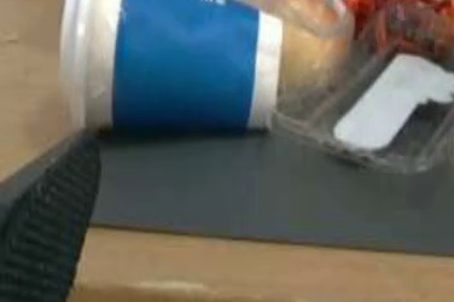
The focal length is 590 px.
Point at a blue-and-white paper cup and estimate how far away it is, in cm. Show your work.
Pixel: (163, 52)
Edge pixels: (62, 31), (279, 52)
Size in the image = sqrt((279 - 62)**2 + (52 - 31)**2) = 218 px
Physical size ~ 11.7 cm
Distance from the camera = focal length * physical size / size in the image = 590 * 11.7 / 218 = 31.7 cm
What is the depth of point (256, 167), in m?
0.31
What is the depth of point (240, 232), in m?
0.27
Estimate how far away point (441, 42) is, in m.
0.44
